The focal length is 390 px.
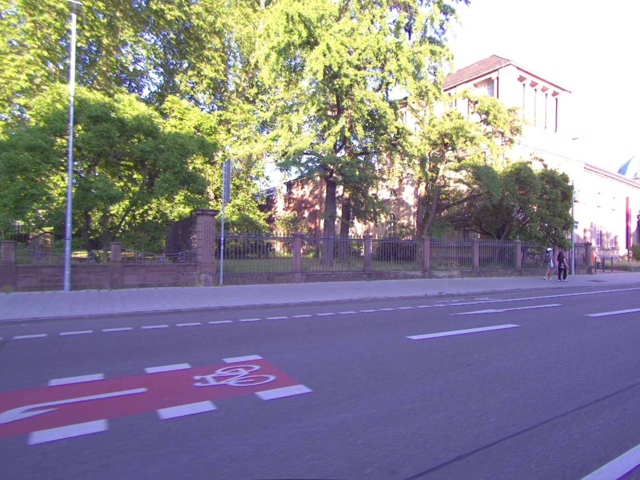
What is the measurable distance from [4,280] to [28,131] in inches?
182

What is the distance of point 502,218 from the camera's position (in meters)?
26.5

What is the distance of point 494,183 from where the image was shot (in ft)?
69.0

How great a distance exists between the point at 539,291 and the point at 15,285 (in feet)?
60.1

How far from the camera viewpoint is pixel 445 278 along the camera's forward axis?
18.8 metres

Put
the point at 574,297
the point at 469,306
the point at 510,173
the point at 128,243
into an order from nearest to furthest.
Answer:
1. the point at 469,306
2. the point at 574,297
3. the point at 128,243
4. the point at 510,173

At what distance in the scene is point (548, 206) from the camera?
79.6 feet

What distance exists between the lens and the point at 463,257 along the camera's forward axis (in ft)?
108

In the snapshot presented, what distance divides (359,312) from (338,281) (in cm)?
673

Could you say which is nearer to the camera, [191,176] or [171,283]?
[171,283]

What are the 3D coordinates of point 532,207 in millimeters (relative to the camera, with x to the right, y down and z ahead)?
(12368, -1799, 23675)

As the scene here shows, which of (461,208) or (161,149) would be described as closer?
(161,149)

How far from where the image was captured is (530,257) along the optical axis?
27.8 metres

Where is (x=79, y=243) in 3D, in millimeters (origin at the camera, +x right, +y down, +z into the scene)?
(-10036, 118, 15990)

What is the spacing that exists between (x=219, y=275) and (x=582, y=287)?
15.7 m

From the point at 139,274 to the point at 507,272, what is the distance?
780 inches

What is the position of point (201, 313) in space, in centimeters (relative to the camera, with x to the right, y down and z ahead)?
(-286, 170, 939)

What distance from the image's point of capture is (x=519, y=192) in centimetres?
2759

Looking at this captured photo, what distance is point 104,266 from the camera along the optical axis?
12.9 m

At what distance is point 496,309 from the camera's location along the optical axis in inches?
418

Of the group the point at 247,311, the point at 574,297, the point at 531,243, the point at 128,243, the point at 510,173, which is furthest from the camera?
the point at 531,243

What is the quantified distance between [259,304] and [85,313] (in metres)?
4.23

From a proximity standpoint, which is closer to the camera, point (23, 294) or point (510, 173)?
point (23, 294)
